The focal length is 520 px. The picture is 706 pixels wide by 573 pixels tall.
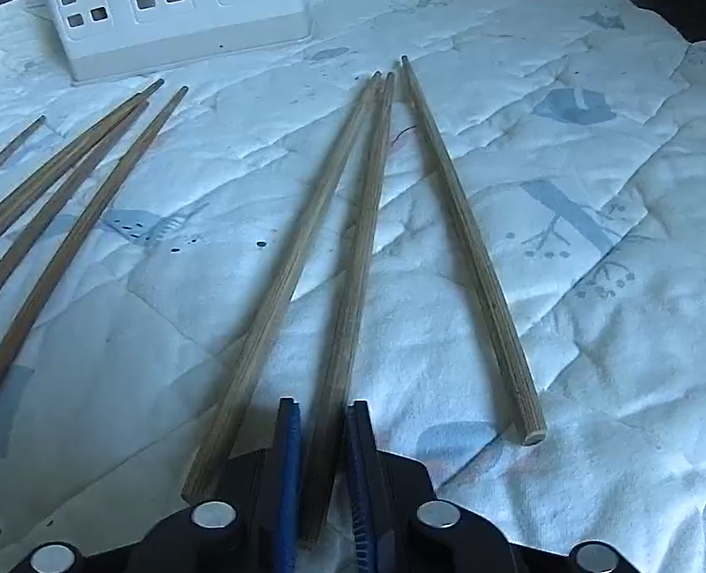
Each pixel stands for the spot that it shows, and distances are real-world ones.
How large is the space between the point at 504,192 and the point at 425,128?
54 millimetres

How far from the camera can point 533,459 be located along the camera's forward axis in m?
0.11

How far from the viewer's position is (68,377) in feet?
0.47

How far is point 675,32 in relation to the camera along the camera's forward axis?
0.32 meters

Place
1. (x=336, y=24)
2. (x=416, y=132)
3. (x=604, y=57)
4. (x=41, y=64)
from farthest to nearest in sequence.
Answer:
(x=41, y=64) > (x=336, y=24) > (x=604, y=57) > (x=416, y=132)

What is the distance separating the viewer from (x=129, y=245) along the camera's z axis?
0.621 ft

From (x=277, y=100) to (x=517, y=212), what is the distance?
0.15m

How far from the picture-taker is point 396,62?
28.9 cm

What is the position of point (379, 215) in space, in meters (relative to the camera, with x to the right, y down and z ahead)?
(0.009, -0.025, 0.184)

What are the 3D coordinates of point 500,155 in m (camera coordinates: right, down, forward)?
(0.061, -0.053, 0.203)

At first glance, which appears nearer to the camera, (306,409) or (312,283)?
(306,409)

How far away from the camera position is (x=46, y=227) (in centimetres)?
20.4

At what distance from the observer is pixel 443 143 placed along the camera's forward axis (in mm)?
207

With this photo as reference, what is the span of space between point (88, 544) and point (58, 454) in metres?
0.03

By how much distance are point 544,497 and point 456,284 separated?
7.0 centimetres

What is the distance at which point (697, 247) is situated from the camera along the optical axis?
156 mm

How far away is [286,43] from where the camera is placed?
33.0 centimetres

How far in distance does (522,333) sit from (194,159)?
165 millimetres

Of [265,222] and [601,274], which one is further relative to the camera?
[265,222]

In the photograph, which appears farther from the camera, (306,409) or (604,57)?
(604,57)

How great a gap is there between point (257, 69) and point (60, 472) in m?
0.26

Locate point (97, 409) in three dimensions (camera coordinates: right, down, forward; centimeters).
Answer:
(-7.3, 3.6, 13.5)

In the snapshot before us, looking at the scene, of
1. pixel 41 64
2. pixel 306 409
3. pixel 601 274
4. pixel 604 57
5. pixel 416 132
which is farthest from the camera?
pixel 41 64
